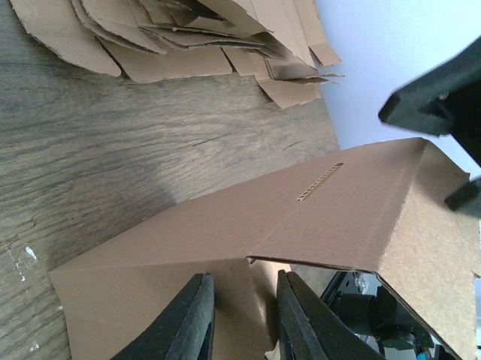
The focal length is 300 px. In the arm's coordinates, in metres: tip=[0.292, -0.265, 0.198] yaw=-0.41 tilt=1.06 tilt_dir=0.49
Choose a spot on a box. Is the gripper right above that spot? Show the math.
Box: pixel (361, 208)
Going straight down, the gripper lands at: (245, 289)
Error right in the picture: about 0.022 m
Error up in the picture: about 0.026 m
Picture right, in the arm's axes = (cos(yaw), sin(yaw)) = (cos(-0.41), sin(-0.41)) = (0.917, -0.399)
Picture up, in the arm's axes = (-sin(yaw), cos(yaw)) = (0.399, 0.917)
Move = error right * picture right + error up * picture up = 0.022 * (0.917, -0.399) + 0.026 * (0.399, 0.917) = (0.031, 0.015) m
Target = tip + move = (0.292, -0.265) + (0.031, 0.015) = (0.323, -0.250) m
Distance to move = sqrt(0.031^2 + 0.015^2) = 0.034 m
Lined up (within 0.02 m)? 0.034 >= 0.02, so no
